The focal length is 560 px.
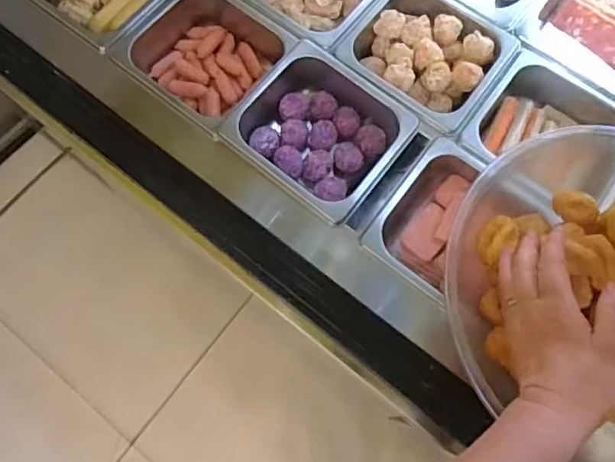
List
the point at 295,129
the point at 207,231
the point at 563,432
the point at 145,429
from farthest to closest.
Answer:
1. the point at 145,429
2. the point at 295,129
3. the point at 207,231
4. the point at 563,432

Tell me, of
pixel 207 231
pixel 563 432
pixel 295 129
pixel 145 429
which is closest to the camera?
pixel 563 432

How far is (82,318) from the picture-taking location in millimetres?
1337

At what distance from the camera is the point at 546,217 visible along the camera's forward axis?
0.559 meters

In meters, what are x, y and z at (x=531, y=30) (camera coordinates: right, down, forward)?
(0.284, -0.254, 0.673)

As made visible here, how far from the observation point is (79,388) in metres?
1.296

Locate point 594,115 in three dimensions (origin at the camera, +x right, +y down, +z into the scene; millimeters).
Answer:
(334, -136, 626)

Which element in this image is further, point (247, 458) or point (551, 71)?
point (247, 458)

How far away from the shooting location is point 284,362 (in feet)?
4.292

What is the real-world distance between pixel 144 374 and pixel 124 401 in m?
0.069

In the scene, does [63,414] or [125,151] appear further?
[63,414]

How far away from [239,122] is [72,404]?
37.70 inches

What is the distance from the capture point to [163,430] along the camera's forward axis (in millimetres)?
1277

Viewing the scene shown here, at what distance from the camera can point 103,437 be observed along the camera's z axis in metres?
1.281

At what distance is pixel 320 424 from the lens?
4.197ft

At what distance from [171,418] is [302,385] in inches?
11.24

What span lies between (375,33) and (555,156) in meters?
0.257

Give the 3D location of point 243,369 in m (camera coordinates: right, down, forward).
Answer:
(-0.139, 0.297, 1.306)

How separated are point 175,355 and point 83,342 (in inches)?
8.48

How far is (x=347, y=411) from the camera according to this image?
127.3 cm

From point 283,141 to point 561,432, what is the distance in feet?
1.317

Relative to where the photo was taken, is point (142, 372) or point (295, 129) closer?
point (295, 129)

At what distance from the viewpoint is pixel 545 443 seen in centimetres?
36.8
